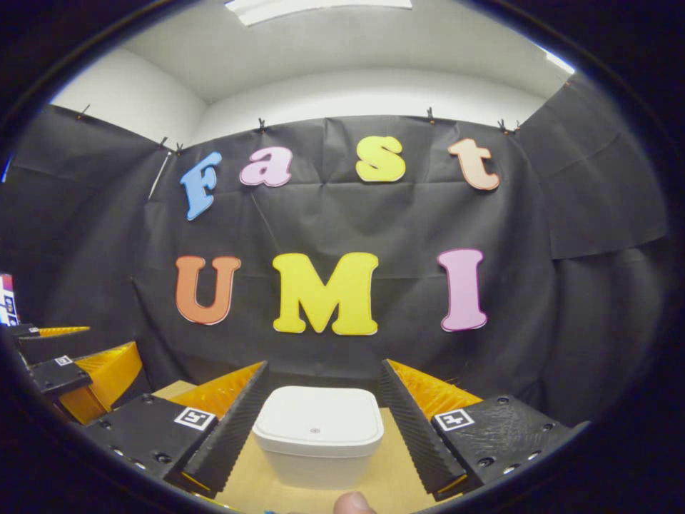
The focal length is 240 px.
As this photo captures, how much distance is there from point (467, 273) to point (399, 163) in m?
0.501

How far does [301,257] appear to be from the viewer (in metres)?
0.745

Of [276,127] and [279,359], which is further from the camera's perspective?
[276,127]

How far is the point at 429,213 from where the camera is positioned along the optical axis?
73.8cm

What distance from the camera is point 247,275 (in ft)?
2.470

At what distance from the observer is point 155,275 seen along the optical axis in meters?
0.761

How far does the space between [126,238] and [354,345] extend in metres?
1.053

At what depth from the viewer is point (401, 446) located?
0.415 metres

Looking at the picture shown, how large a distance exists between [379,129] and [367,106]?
334 millimetres

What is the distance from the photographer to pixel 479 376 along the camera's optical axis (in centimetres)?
61.4

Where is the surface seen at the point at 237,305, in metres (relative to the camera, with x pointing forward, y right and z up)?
(0.727, -0.359, -0.184)

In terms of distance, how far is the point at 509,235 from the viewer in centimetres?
64.9

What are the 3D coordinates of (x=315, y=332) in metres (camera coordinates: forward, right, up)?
(0.688, -0.082, -0.262)

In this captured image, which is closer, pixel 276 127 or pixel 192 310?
pixel 192 310

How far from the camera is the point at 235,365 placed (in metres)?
0.673

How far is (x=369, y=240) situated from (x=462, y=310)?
0.384 m

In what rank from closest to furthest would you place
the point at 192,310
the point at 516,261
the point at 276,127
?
the point at 516,261 → the point at 192,310 → the point at 276,127
